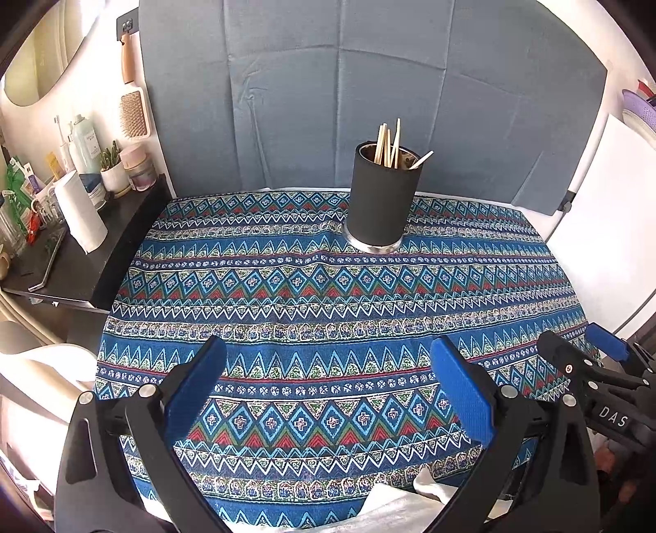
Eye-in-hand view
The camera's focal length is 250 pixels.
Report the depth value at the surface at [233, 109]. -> 39.5 cm
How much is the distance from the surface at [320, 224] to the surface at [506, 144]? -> 50.6 cm
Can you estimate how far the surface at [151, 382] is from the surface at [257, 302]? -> 20.4 cm
